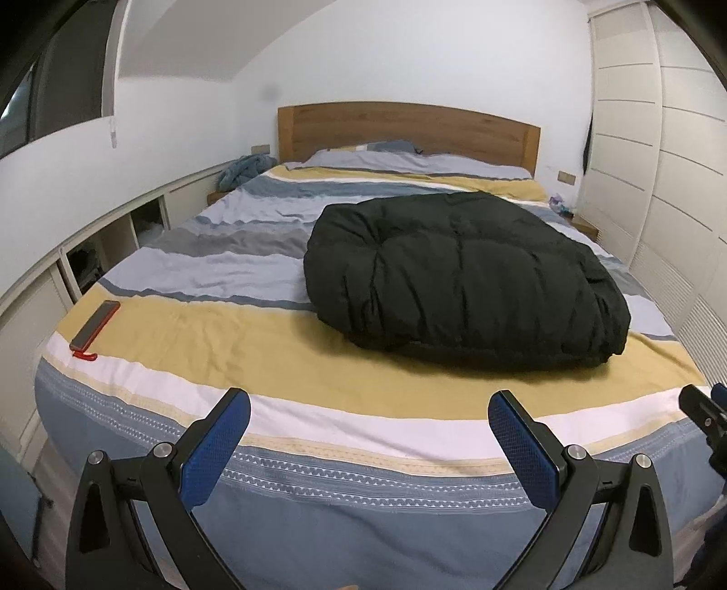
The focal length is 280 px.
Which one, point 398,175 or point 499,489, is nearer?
point 499,489

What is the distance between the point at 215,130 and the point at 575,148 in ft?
8.769

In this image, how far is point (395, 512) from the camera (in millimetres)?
191

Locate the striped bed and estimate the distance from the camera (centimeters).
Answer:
(281, 349), 36.7 centimeters

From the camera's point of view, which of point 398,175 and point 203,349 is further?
point 398,175

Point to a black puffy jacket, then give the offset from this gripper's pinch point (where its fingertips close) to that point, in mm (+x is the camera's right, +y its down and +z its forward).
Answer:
[463,277], offset (111, -71, 179)

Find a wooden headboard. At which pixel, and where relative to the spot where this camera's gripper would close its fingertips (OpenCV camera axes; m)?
(409,131), offset (0.276, -1.222, 1.468)

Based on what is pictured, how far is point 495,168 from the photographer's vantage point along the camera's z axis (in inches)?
56.39

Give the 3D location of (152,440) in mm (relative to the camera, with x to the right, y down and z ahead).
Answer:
(-283, 174, 256)

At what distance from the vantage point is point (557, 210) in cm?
155.2

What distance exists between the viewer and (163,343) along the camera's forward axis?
0.412 m

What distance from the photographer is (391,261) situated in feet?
1.095

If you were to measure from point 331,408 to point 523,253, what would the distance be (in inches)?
12.04

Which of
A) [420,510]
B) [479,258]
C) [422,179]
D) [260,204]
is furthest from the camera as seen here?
[422,179]

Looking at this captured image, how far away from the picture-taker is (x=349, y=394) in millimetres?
304

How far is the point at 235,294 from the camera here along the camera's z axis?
523 millimetres

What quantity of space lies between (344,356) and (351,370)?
0.025 meters

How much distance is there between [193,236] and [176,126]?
47.01 inches

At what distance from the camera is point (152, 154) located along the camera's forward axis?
1.082 metres

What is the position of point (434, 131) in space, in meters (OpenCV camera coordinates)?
(0.441, -1.181, 1.565)
